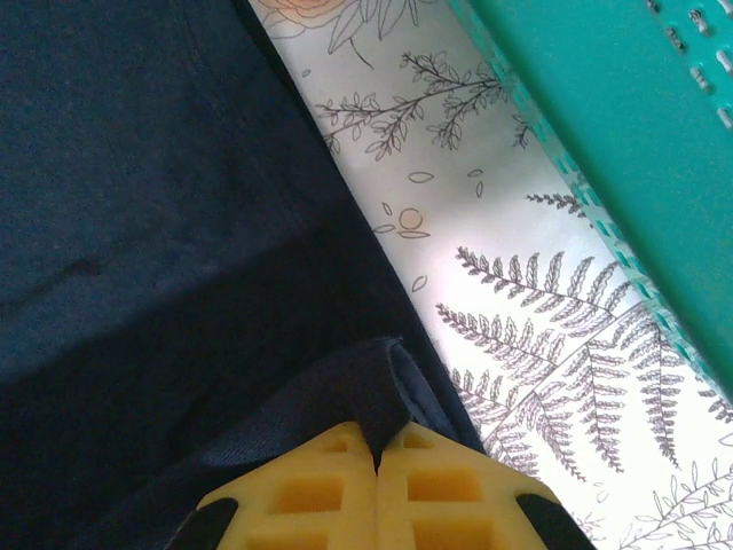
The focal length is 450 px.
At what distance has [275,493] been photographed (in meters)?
0.066

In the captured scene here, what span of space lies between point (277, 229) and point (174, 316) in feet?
0.158

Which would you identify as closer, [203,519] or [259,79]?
[203,519]

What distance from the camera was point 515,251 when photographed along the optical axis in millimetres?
148

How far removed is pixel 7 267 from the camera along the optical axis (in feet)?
0.514

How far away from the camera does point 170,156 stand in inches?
6.02

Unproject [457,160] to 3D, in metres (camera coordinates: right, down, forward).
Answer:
(0.029, -0.037, 0.147)

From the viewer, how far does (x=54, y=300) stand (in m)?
0.157

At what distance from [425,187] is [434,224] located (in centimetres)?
1.3

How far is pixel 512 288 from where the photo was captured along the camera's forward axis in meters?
0.148

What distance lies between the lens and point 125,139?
0.154 metres

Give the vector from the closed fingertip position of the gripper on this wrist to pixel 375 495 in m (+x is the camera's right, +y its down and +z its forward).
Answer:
(0.000, -0.004, -0.030)

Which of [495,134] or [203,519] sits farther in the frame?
[495,134]

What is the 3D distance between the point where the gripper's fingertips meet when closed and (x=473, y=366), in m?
0.067

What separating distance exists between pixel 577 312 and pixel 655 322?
0.025m

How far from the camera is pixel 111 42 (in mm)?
152

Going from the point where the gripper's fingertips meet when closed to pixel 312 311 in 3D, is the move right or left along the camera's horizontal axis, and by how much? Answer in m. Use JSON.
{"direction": "left", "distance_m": 0.021}

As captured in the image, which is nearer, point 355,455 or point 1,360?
point 355,455

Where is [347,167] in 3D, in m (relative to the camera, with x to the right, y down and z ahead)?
(-0.007, -0.036, 0.150)

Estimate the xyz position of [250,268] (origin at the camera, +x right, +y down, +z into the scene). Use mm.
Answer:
(-41, -2, 153)

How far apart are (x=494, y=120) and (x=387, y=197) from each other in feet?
0.140

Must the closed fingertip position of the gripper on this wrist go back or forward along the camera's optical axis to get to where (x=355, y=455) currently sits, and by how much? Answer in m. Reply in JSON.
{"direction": "back", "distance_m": 0.017}

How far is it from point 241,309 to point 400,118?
0.084m

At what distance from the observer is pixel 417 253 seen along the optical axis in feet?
0.491

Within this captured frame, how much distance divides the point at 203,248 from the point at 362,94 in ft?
0.245
